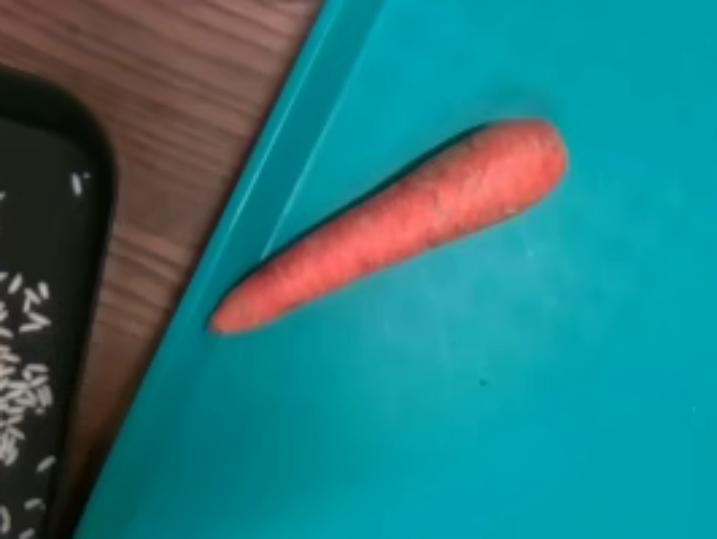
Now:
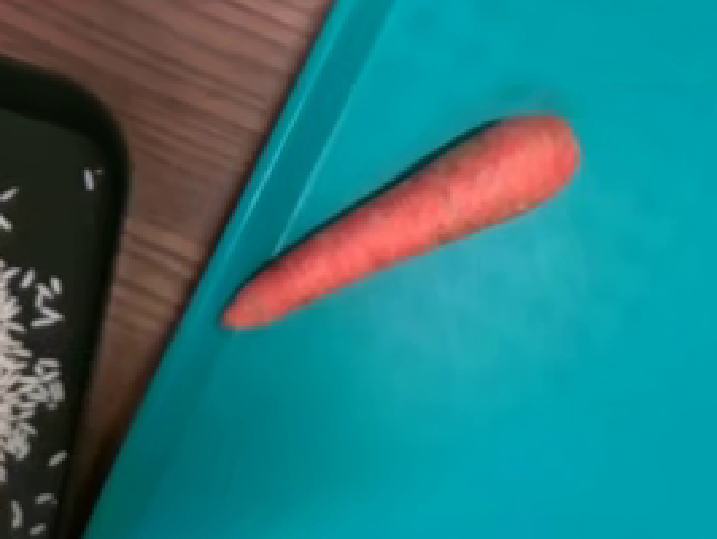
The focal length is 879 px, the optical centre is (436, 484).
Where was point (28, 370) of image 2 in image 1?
[16, 375]
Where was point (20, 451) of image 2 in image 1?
[8, 456]
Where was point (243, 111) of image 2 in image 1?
[231, 116]
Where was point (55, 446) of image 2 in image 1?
[43, 451]
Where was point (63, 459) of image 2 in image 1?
[51, 464]
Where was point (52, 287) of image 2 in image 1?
[39, 292]
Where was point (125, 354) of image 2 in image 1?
[113, 359]
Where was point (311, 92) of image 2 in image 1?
[298, 97]
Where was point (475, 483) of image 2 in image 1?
[465, 487]
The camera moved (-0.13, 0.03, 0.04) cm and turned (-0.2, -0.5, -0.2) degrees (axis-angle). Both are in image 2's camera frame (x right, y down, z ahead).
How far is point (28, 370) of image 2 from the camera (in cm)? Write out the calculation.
In image 1: (16, 375)
Lens distortion: small
With the camera's turn undone = (16, 375) rotated by (0.2, 0.5, 0.2) degrees = (26, 371)
Parallax in x = 26 − 28 = -2 px, too small to triangulate
Depth ≈ 28.5 cm
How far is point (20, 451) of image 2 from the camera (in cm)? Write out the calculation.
In image 1: (8, 456)
Lens distortion: small
With the camera's turn undone = (8, 456) rotated by (0.2, 0.5, 0.2) degrees = (18, 452)
Parallax in x = 18 − 20 = -2 px, too small to triangulate
Depth ≈ 29.1 cm
